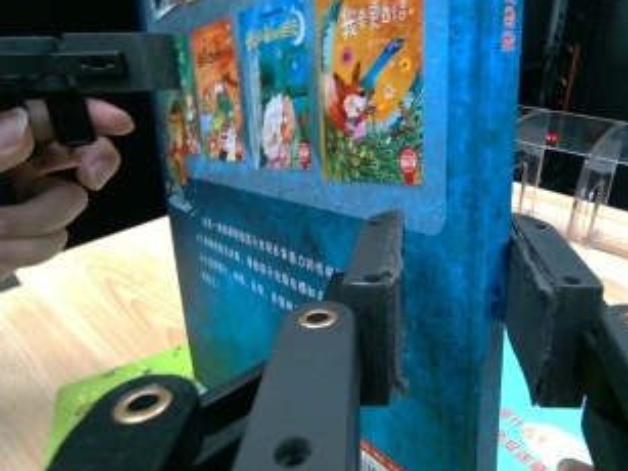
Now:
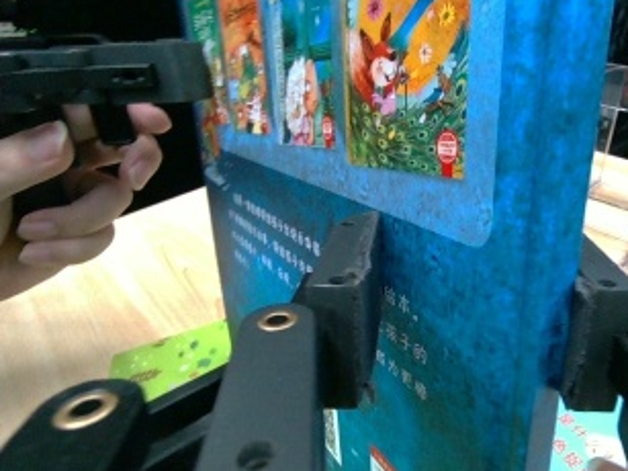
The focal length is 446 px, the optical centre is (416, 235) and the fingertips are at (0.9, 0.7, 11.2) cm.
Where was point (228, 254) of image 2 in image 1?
[193, 277]
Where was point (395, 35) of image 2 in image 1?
[364, 78]
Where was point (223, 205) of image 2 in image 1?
[190, 230]
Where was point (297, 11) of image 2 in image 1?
[275, 57]
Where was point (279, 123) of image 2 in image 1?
[255, 150]
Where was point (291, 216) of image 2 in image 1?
[266, 231]
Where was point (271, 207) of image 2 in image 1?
[244, 226]
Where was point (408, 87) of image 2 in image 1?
[375, 116]
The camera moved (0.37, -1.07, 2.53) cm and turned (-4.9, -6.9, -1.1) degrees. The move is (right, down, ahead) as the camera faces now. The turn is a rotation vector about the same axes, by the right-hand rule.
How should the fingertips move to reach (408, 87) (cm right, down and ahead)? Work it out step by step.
In image 1: (375, 116)
Lens distortion: small, but the point shifts too little to triangulate reliably
Estimated depth ≈ 9.9 cm
Right of the camera = (x − centre x) × depth ÷ focal length = (408 − 416) × 9.9 ÷ 446 = -0.2 cm
Down from the camera = (y − centre y) × depth ÷ focal length = (87 − 235) × 9.9 ÷ 446 = -3.3 cm
From the fingertips = (right, down, depth) − fingertips = (-0.2, -3.3, 9.9) − (0.9, 0.7, 11.2) = (-1.1, -4.0, -1.3) cm
Between the fingers? no
